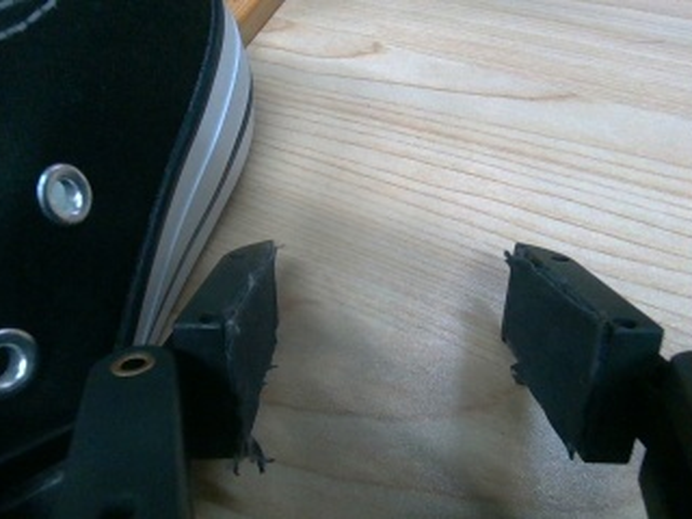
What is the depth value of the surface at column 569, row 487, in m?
The surface at column 569, row 487 sits about 0.093 metres away.
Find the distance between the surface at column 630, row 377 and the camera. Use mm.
The camera is 66 millimetres from the surface at column 630, row 377.
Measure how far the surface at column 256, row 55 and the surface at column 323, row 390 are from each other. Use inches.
4.5 inches or so.
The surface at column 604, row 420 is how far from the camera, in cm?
Looks like 6.8 centimetres.
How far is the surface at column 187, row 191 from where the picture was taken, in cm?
The camera is 9.4 centimetres from the surface at column 187, row 191.
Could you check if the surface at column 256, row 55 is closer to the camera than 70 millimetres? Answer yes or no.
no
